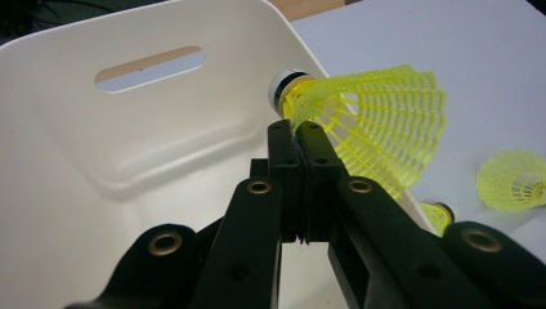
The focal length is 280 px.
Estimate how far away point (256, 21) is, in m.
0.202
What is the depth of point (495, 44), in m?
0.419
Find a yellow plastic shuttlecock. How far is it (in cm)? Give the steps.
Position in the image: (510, 184)
Opposite edges: (511, 149), (511, 210)
Size in pixels = 210 - 149 = 61 px
Physical size ≈ 6.3 cm
Depth = focal length × physical size / size in pixels = 280 × 6.3 / 61 = 28.9 cm
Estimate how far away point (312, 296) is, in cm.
24.4
